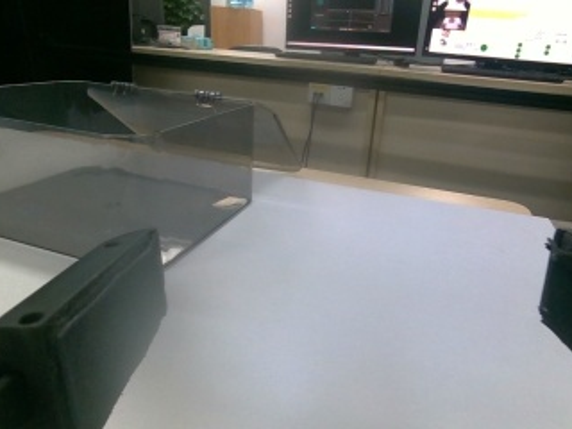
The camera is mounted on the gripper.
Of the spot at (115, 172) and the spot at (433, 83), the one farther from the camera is the spot at (433, 83).
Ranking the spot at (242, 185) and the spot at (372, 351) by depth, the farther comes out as the spot at (242, 185).
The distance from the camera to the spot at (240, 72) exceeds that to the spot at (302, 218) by 0.852 m.
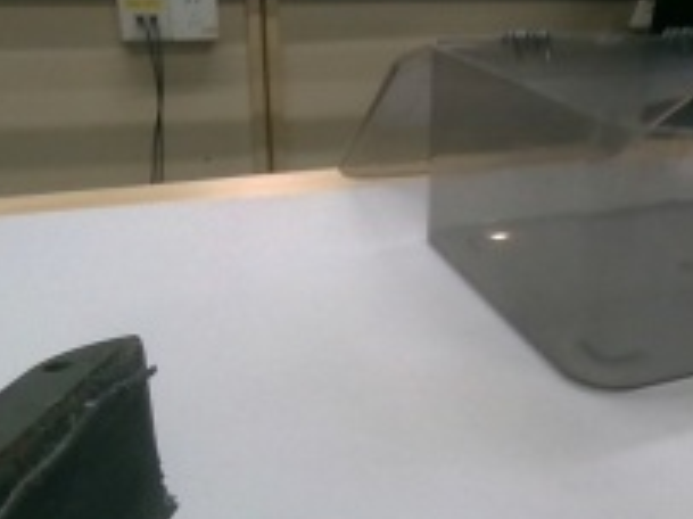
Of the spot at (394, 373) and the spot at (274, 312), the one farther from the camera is the spot at (274, 312).
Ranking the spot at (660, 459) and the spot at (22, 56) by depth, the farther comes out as the spot at (22, 56).
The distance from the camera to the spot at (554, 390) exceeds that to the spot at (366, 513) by 0.054 m.
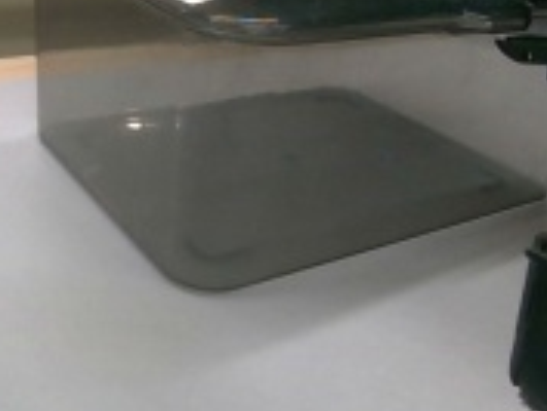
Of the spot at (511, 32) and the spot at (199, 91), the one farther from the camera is the spot at (511, 32).
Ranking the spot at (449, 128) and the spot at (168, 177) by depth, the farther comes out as the spot at (449, 128).
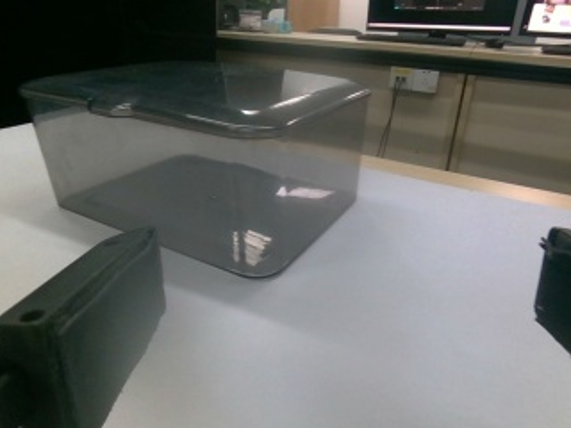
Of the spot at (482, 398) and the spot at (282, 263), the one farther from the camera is the spot at (282, 263).
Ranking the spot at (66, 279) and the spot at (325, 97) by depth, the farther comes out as the spot at (325, 97).
